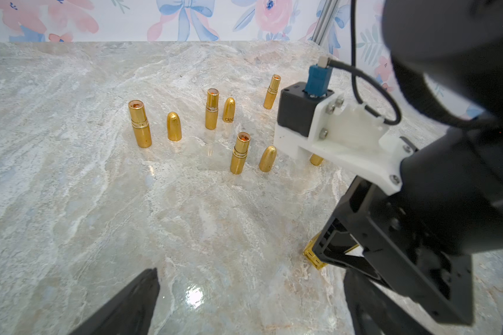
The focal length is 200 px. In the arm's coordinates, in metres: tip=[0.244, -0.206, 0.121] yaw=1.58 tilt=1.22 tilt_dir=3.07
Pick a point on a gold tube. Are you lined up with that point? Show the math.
Gold tube: at (141, 126)
Where the gripper would land, going straight down: (224, 314)
Gap right in the picture ~ -0.123 m
Gap up in the picture ~ 0.171 m
Picture right, in the arm's axes = (cos(yaw), sin(yaw)) = (cos(1.58), sin(1.58)) = (-0.009, 1.000)
Picture up, in the arm's axes = (-sin(yaw), cos(yaw)) = (-1.000, -0.009)
Move = gap right * picture right + gap up * picture up = -0.123 * (-0.009, 1.000) + 0.171 * (-1.000, -0.009) = (-0.170, -0.125) m
Target = tip + move = (0.244, -0.206) + (-0.170, -0.125) = (0.074, -0.331) m
Distance to move = sqrt((-0.170)**2 + (-0.125)**2) = 0.211 m
Lined up (within 0.02 m)? 0.211 >= 0.02, so no
